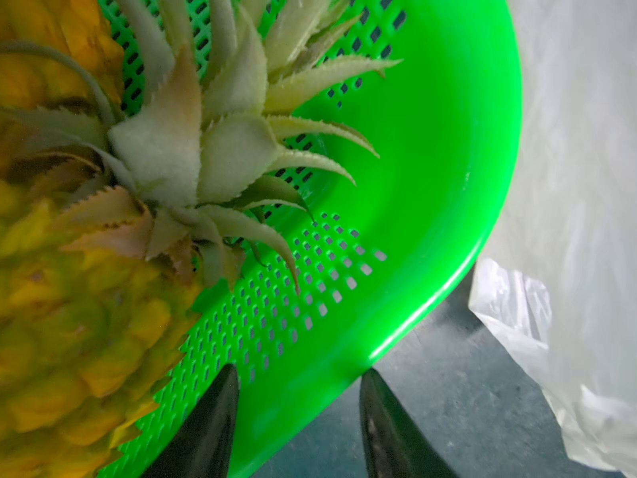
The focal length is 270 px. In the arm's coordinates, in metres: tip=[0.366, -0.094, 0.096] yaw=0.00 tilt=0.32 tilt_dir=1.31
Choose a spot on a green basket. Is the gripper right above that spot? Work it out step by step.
Green basket: at (392, 243)
Going straight down, the gripper lands at: (299, 382)
Gap right in the picture ≈ 0.038 m
Gap up in the picture ≈ 0.044 m
Picture right, in the arm's axes = (cos(yaw), sin(yaw)) = (cos(0.00), sin(0.00)) = (1.000, 0.000)
Picture up, in the arm's axes = (-sin(yaw), cos(yaw)) = (0.000, 1.000)
Move = gap right * picture right + gap up * picture up = 0.038 * (1.000, 0.000) + 0.044 * (0.000, 1.000) = (0.038, 0.044) m
Target = tip + move = (0.366, -0.094) + (0.038, 0.044) = (0.404, -0.050) m
Distance to move = sqrt(0.038^2 + 0.044^2) = 0.058 m
Lined up (within 0.02 m)? 0.058 >= 0.02, so no
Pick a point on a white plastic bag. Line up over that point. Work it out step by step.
White plastic bag: at (594, 231)
Going straight down, the gripper lands at: (299, 382)
Gap right in the picture ≈ 0.213 m
Gap up in the picture ≈ 0.034 m
Picture right, in the arm's axes = (cos(yaw), sin(yaw)) = (cos(0.00), sin(0.00)) = (1.000, 0.000)
Picture up, in the arm's axes = (-sin(yaw), cos(yaw)) = (0.000, 1.000)
Move = gap right * picture right + gap up * picture up = 0.213 * (1.000, 0.000) + 0.034 * (0.000, 1.000) = (0.213, 0.034) m
Target = tip + move = (0.366, -0.094) + (0.213, 0.034) = (0.579, -0.060) m
Distance to move = sqrt(0.213^2 + 0.034^2) = 0.216 m
Lined up to begin with (within 0.02 m)? 0.216 >= 0.02, so no
